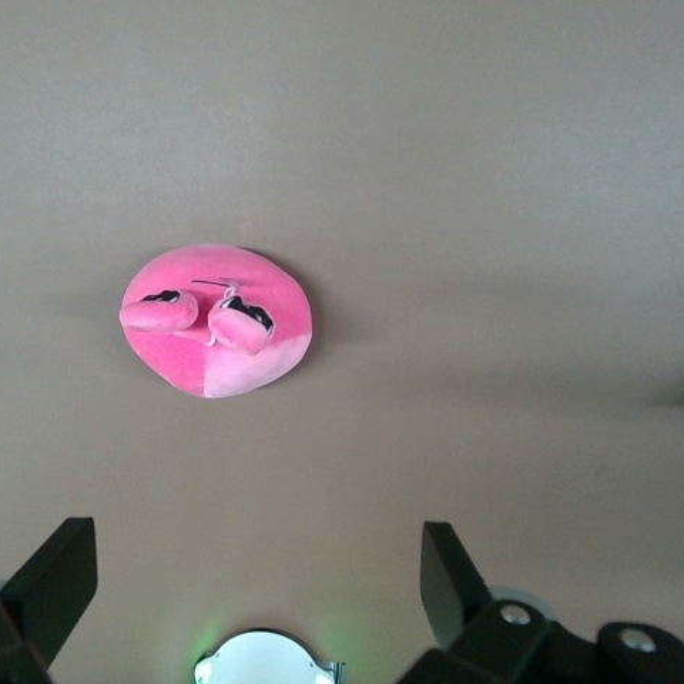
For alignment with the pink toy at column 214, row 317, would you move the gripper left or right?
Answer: left
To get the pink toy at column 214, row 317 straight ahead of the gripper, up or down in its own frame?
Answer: up
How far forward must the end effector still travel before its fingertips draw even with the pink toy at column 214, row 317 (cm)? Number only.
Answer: 27.4
